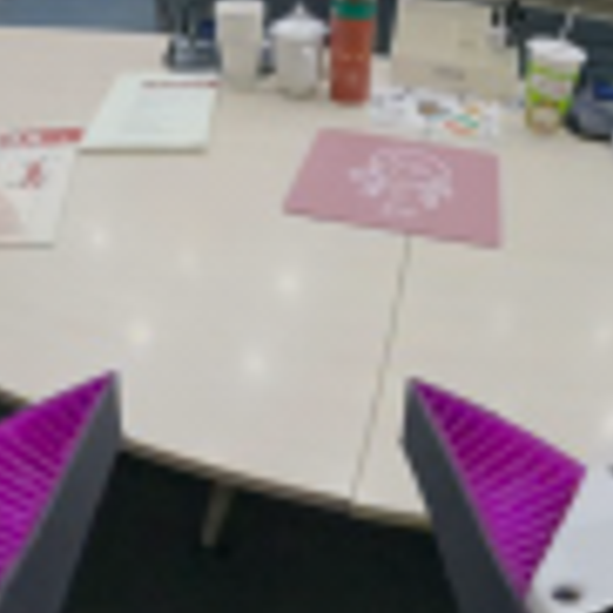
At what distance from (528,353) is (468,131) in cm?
43.0

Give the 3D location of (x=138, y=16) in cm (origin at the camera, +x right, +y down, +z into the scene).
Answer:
(-103.7, -174.8, 320.1)

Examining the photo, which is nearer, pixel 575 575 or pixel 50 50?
pixel 575 575

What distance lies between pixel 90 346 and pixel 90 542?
2.480 ft

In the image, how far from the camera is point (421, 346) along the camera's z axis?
1.812 ft

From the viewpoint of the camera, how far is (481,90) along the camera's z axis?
3.016 ft

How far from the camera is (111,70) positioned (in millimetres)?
981

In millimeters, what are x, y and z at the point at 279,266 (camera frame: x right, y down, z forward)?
(-28, -42, 626)

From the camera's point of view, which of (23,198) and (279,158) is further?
(279,158)

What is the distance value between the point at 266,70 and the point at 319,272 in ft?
1.666

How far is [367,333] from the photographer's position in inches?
22.15

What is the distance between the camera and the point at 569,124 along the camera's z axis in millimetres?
857

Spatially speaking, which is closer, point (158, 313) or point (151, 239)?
point (158, 313)

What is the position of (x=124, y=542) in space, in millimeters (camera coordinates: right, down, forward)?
(-350, 500, 1097)

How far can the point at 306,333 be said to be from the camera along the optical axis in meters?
0.559

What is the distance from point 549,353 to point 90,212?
54.0 cm

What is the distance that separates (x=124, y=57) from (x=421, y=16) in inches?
22.48

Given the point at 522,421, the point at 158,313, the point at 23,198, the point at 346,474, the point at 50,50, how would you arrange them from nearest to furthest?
the point at 346,474
the point at 522,421
the point at 158,313
the point at 23,198
the point at 50,50

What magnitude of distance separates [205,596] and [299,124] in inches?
34.62

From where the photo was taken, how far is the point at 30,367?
510 millimetres

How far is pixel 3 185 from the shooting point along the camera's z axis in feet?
2.313

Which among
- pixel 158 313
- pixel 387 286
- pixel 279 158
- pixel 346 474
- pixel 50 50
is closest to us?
pixel 346 474

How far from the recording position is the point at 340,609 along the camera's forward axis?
40.24 inches
